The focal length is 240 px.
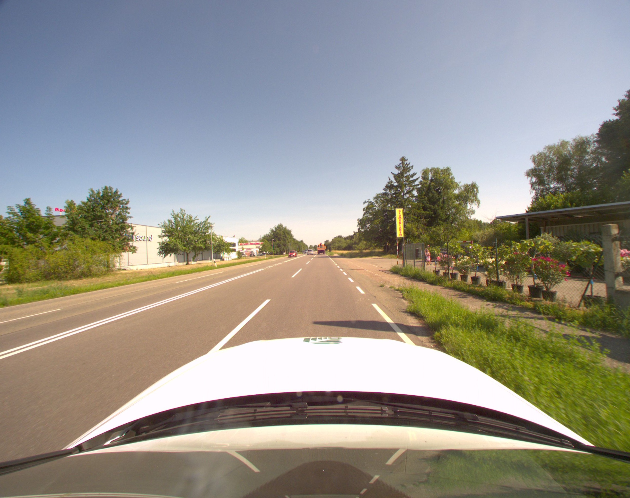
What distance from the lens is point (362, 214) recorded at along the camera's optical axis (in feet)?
149

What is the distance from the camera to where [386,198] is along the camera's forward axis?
134 ft

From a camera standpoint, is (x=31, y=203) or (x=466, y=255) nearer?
(x=466, y=255)

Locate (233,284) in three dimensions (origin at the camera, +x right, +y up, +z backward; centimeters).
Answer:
(-392, -166, -1078)

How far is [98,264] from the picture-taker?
17.8m

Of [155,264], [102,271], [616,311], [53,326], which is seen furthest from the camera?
[155,264]

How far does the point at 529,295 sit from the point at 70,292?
18.0 meters

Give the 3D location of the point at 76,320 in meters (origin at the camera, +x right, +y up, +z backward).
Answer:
(-5.66, -1.68, -5.50)

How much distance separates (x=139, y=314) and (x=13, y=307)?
671 centimetres

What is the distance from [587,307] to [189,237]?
1482 inches

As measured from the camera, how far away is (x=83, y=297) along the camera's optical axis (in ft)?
32.0

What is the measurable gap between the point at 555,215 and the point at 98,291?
26915 millimetres

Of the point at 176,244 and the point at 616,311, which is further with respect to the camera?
the point at 176,244

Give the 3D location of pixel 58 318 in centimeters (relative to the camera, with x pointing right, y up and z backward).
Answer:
(-664, -177, -600)

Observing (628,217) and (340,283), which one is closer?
(340,283)

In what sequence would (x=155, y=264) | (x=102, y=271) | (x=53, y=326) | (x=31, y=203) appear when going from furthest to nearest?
(x=155, y=264) → (x=31, y=203) → (x=102, y=271) → (x=53, y=326)

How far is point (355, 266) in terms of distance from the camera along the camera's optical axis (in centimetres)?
2119

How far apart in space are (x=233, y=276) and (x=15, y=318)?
8340 mm

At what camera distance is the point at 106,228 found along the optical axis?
73.3 feet

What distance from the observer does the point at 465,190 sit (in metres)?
49.6

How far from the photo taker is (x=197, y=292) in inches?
344

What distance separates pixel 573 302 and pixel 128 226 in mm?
31514

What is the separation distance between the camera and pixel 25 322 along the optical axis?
5.77 m
